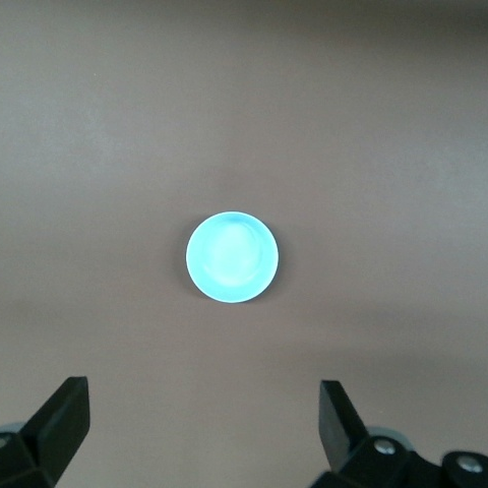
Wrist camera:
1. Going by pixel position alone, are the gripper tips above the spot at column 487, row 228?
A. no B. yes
A
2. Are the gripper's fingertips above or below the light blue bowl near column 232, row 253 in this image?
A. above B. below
B
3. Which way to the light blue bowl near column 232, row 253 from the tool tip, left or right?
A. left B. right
B
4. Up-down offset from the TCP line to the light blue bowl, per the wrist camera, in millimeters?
up: 3 millimetres
